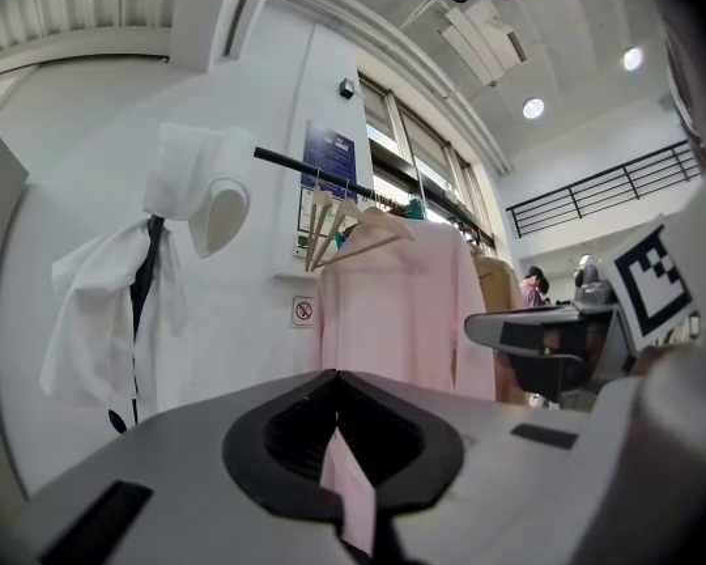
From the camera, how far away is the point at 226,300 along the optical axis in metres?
0.570

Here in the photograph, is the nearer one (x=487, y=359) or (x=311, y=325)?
(x=487, y=359)

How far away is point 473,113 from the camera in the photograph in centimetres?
289.9

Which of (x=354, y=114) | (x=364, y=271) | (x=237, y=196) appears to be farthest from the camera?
(x=354, y=114)

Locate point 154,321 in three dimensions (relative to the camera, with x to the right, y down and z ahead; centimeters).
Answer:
(-26.4, 5.6, 19.0)

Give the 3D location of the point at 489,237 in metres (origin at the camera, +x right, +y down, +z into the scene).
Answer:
(2.565, -0.816, 3.283)

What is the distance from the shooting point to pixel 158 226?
230 millimetres

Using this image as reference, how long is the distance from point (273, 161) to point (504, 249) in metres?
4.436

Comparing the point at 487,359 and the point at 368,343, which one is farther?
the point at 368,343

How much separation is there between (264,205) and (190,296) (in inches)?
16.75

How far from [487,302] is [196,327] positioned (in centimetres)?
95.9

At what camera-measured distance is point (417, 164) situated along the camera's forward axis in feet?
7.592

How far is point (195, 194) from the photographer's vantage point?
0.243 metres

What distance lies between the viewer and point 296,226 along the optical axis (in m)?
0.728

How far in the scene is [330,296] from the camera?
23.08 inches

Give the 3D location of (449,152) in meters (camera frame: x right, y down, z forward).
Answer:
(2.017, -2.633, 3.407)

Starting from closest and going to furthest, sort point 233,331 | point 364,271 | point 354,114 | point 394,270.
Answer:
1. point 394,270
2. point 364,271
3. point 233,331
4. point 354,114

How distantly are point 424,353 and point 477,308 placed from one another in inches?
4.86

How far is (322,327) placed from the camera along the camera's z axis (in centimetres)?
60.9

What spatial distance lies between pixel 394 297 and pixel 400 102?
3913 millimetres

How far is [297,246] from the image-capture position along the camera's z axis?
2.366 ft

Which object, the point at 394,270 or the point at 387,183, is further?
the point at 387,183

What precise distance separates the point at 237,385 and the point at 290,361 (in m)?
0.199
